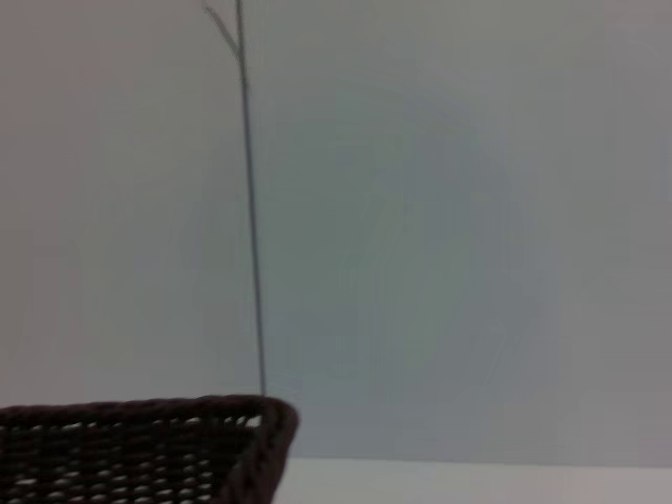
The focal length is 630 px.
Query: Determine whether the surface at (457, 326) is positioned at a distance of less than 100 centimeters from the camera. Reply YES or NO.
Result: YES.
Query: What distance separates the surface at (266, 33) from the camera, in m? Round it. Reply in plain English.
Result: Looking through the camera, the surface at (266, 33) is about 0.51 meters away.
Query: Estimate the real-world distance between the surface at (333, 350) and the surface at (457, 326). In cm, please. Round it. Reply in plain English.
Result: The direct distance between the surface at (333, 350) and the surface at (457, 326) works out to 11 centimeters.
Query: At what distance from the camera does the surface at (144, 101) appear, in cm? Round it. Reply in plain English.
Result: Relative to the camera, the surface at (144, 101) sits at a depth of 52 centimeters.
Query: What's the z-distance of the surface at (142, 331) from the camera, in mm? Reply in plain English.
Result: The z-distance from the camera to the surface at (142, 331) is 564 millimeters.
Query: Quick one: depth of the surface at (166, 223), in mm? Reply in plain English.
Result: The surface at (166, 223) has a depth from the camera of 544 millimeters.
